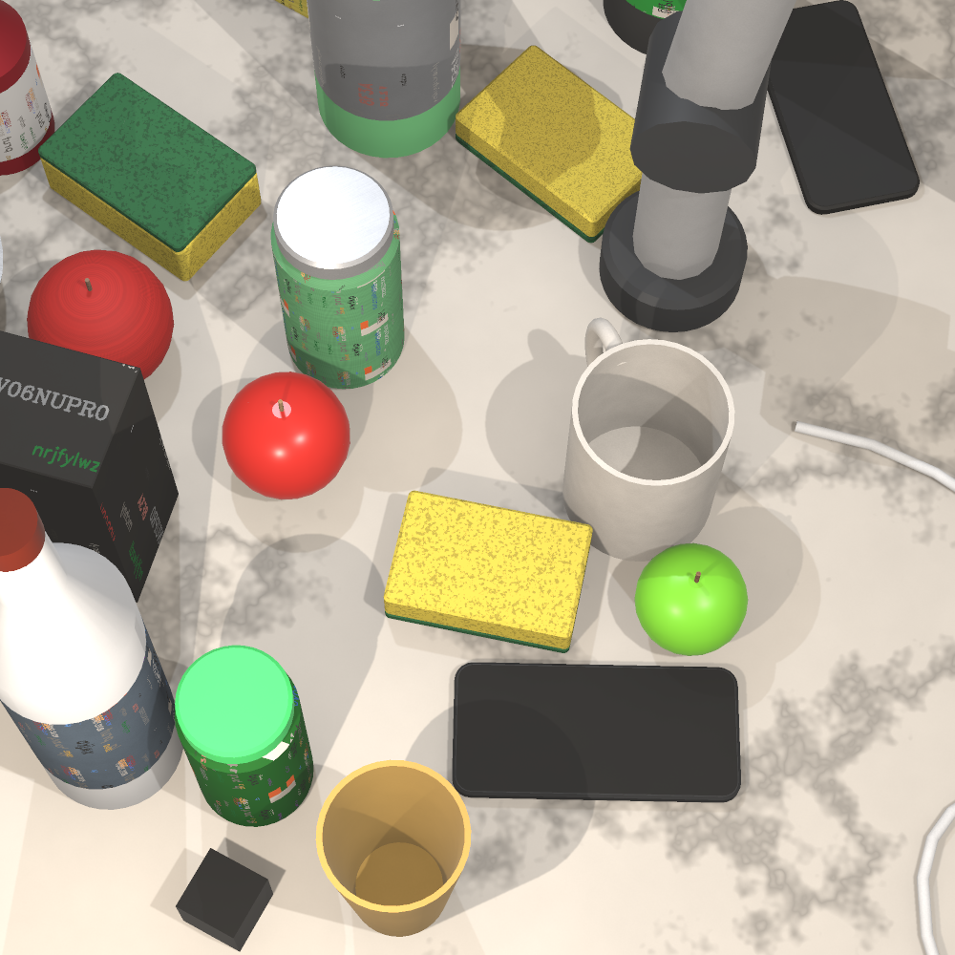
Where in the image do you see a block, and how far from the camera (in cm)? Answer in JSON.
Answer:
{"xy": [224, 900], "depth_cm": 104.2}

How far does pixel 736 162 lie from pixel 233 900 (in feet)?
1.477

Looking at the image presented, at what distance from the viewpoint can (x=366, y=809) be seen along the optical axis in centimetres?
103.2

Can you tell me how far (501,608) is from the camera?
1.113m

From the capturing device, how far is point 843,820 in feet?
3.597

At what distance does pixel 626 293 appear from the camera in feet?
3.907

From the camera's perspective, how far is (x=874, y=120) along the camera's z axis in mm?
1266

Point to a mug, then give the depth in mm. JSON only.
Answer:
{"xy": [645, 436], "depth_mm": 1182}

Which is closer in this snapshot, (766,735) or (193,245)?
(766,735)

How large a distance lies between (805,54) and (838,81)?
0.089 feet

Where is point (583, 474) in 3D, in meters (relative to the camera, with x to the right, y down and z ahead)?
(0.056, -0.002, 1.093)

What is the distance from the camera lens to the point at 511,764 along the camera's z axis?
1.099 metres

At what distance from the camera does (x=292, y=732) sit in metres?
1.001

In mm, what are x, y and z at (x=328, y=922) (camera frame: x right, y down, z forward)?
(-77, 230, 1072)

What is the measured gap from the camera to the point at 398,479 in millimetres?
1175

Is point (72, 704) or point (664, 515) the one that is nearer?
point (72, 704)

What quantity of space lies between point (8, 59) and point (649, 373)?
0.404 m

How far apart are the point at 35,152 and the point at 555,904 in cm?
54.6
